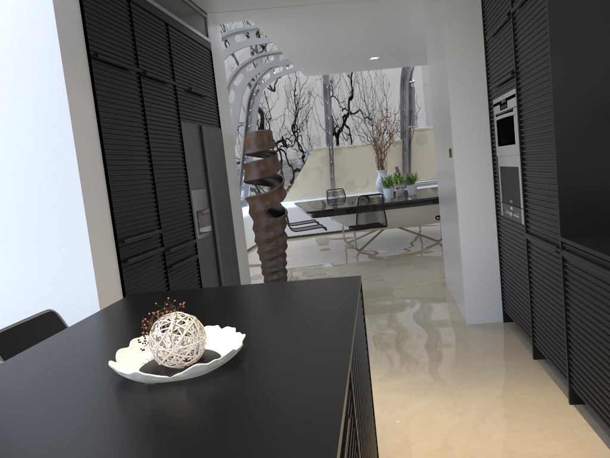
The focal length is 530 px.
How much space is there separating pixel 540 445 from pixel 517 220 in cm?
147

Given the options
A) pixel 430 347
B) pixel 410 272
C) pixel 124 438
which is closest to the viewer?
pixel 124 438

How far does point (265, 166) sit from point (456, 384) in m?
3.63

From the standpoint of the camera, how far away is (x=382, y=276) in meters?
6.15

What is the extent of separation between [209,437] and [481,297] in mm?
3472

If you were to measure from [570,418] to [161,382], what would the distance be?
2.14 metres

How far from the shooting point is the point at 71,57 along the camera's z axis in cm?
279

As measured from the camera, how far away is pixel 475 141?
3917 millimetres

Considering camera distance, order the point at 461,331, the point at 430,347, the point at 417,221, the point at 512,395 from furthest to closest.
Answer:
1. the point at 417,221
2. the point at 461,331
3. the point at 430,347
4. the point at 512,395

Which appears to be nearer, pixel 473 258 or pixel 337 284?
pixel 337 284

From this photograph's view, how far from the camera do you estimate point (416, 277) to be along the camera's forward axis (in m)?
5.90

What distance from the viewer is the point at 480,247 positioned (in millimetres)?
4006

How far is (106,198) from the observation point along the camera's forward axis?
9.90ft

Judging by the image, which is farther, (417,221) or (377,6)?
(417,221)

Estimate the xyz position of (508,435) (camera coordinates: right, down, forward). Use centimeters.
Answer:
(94, 95, 244)

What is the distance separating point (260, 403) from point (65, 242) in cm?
216

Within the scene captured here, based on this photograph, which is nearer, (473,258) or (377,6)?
(473,258)

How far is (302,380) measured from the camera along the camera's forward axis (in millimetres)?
1149

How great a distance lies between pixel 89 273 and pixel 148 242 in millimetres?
673

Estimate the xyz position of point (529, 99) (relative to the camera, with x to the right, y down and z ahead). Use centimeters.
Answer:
(122, -70, 287)

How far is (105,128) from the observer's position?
3.07m

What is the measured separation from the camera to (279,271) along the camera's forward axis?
622 cm

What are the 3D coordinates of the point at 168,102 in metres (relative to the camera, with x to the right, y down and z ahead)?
(-1.03, -0.95, 3.98)
